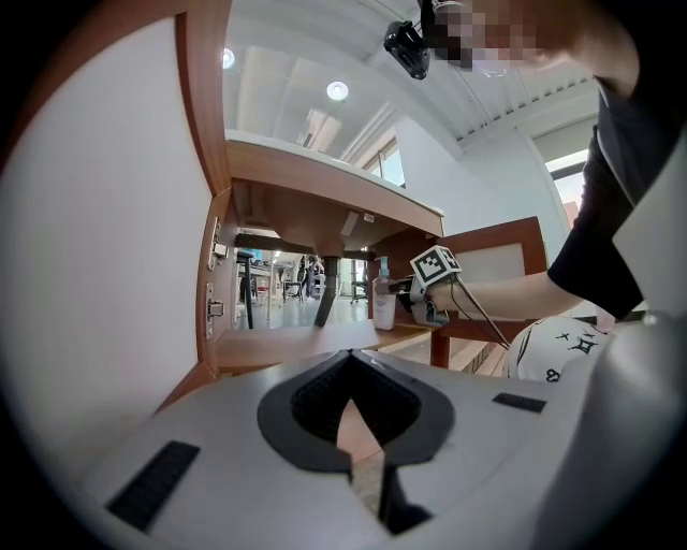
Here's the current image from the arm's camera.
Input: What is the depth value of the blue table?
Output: I can't see the blue table here.
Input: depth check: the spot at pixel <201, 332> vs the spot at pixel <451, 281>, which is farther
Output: The spot at pixel <451, 281>
